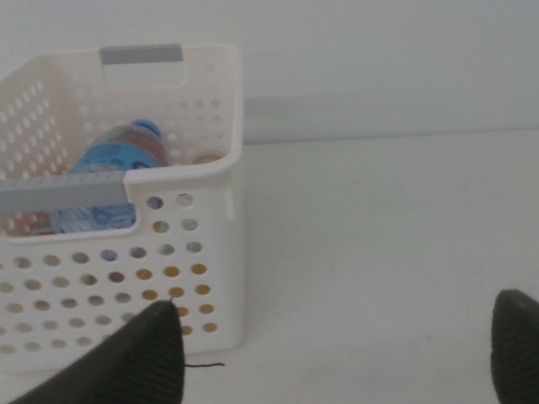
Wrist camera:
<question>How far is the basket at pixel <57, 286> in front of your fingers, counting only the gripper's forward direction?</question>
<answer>Approx. 15.1 cm.</answer>
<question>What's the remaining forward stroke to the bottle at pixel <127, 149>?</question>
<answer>About 27.9 cm along the axis.</answer>
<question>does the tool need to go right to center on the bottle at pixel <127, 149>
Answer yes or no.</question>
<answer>No</answer>
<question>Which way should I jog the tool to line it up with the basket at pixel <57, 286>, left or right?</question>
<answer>For the basket at pixel <57, 286>, it's left.</answer>
